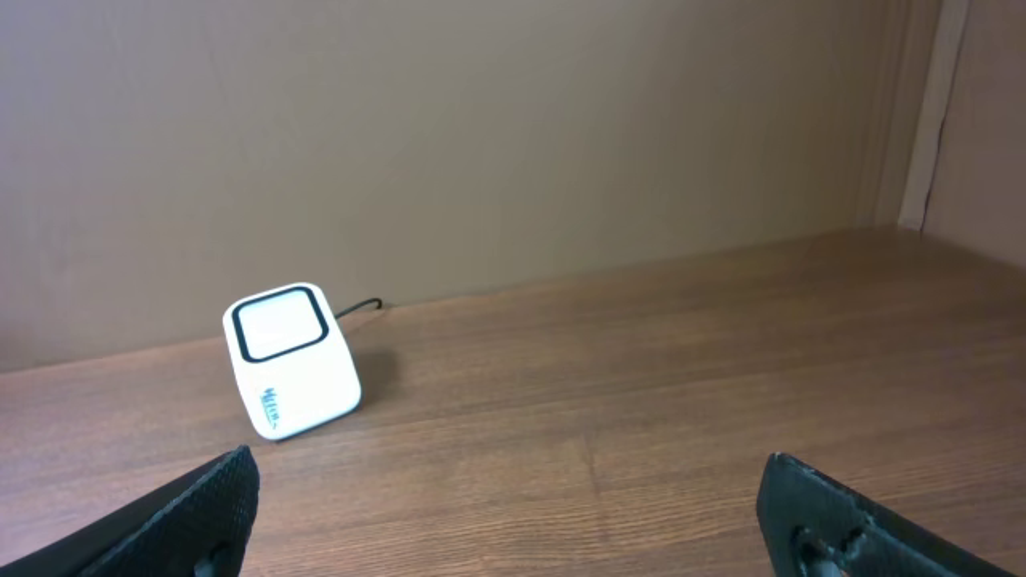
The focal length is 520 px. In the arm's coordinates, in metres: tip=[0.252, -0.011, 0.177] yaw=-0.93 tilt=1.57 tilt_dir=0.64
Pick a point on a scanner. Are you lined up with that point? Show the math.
Scanner: pixel (289, 359)
Spot straight below the gripper: below the picture
Gap right in the picture ≈ -0.202 m
Gap up in the picture ≈ 0.293 m
Picture right, in the arm's axes = (cos(yaw), sin(yaw)) = (cos(-0.93), sin(-0.93)) = (0.598, -0.802)
Picture up, in the arm's axes = (-sin(yaw), cos(yaw)) = (0.802, 0.598)
Move = gap right * picture right + gap up * picture up = -0.202 * (0.598, -0.802) + 0.293 * (0.802, 0.598) = (0.114, 0.337) m
Target = tip + move = (0.252, -0.011) + (0.114, 0.337) = (0.366, 0.326) m
Distance to move = sqrt(0.114^2 + 0.337^2) = 0.356 m
Lined up (within 0.02 m)? 0.356 >= 0.02, so no
